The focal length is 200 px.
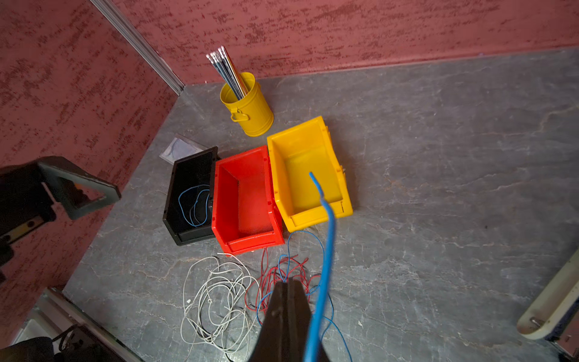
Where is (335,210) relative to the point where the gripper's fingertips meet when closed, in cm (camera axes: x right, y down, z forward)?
(8.6, 0.3, 25.8)

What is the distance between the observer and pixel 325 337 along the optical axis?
0.31 m

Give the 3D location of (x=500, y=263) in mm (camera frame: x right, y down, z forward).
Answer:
(300, 112, 283)

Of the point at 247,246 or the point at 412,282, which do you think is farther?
the point at 247,246

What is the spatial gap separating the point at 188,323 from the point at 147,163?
1.592ft

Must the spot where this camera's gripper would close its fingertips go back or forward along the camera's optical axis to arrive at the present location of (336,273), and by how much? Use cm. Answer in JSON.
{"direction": "forward", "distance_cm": 24.9}

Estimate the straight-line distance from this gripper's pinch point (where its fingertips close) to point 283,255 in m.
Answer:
0.30

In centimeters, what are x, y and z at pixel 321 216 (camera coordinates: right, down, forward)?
(6.4, 6.4, 35.8)

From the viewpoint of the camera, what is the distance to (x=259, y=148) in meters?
0.42

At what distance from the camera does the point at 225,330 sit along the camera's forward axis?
0.36 meters

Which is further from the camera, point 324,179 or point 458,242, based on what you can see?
point 324,179

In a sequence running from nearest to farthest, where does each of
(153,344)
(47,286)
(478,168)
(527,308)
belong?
(527,308) → (478,168) → (153,344) → (47,286)

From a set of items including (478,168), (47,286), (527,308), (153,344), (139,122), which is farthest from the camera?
(139,122)

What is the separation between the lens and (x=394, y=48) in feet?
1.62

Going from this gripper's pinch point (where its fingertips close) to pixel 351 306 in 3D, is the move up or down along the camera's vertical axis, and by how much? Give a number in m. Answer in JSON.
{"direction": "down", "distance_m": 0.139}

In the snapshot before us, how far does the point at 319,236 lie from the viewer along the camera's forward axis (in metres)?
0.38

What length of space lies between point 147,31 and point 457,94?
89.3 cm

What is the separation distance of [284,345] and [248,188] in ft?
1.39

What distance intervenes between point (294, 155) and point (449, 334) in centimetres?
37.0

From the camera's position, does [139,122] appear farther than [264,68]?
Yes

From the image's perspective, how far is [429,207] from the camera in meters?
0.34

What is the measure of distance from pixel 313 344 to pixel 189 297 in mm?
444

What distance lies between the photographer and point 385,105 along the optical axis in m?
0.46

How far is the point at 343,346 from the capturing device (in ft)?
0.98

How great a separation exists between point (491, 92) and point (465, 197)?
0.717 ft

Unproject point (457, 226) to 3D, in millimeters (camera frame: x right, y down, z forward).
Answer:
(269, 72, 318)

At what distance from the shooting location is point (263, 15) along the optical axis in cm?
51.5
